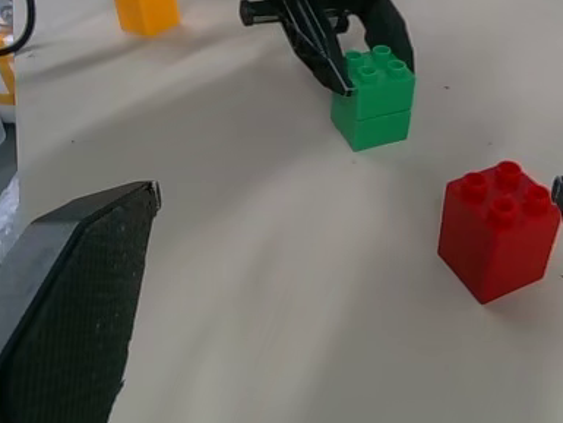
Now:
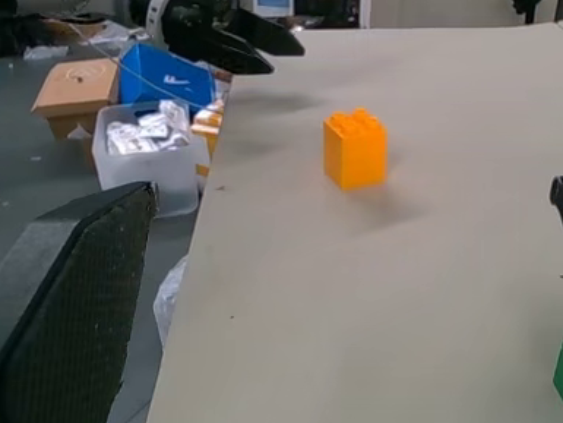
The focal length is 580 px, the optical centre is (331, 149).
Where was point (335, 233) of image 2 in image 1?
[153, 74]
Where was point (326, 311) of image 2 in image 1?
[160, 127]
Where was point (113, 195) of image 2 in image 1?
on the gripper
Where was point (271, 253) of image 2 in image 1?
[99, 100]
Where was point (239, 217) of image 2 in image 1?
[59, 80]
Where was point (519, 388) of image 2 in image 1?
[318, 138]
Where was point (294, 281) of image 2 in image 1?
[126, 115]
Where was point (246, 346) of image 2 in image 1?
[97, 165]
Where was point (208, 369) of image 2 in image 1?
[69, 187]
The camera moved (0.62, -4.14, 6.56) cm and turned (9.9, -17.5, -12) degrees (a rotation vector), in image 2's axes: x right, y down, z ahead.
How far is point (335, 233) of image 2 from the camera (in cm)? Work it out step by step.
Match in image 1: (153, 74)
Lens distortion: small
Corrected for the turn = (153, 74) rotated by (-9.9, 17.5, 12) degrees = (344, 160)
Shift in y = 160 - 233 = -73 px
Pixels from centre = 160 - 149 = 11 px
Depth = (focal length * move down - pixels from centre * move ahead) / shift = (580 * (-4.14) - 11 * 6.56) / (-73) = (-2401.2 - 72.16) / (-73) = -2473.36 / (-73) = 33.9 cm
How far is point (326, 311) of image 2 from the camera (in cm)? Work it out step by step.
Match in image 1: (160, 127)
Lens distortion: small
Corrected for the turn = (160, 127) rotated by (-9.9, 17.5, 12) degrees = (338, 211)
Shift in y = 211 - 311 = -100 px
Pixels from centre = 211 - 149 = 62 px
Depth = (focal length * move down - pixels from centre * move ahead) / shift = (580 * (-4.14) - 62 * 6.56) / (-100) = (-2401.2 - 406.72) / (-100) = -2807.92 / (-100) = 28.1 cm
